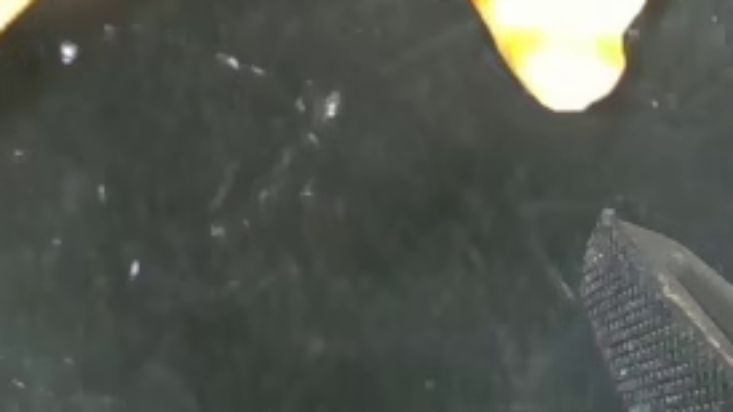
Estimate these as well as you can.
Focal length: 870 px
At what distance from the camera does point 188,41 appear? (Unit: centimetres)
Approximately 29 cm.
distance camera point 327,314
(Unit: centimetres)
About 26 cm from the camera.
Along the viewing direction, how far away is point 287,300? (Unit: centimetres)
It's 26 cm away.
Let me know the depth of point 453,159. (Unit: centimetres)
Point 453,159 sits about 27 cm away.
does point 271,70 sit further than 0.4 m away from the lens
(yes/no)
No.
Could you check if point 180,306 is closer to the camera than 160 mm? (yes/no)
No.
